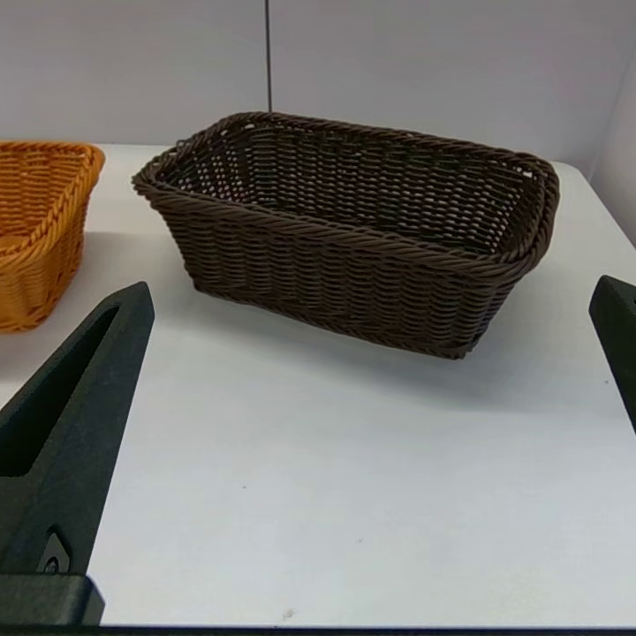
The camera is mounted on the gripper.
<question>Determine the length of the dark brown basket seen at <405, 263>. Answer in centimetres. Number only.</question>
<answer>26.5</answer>
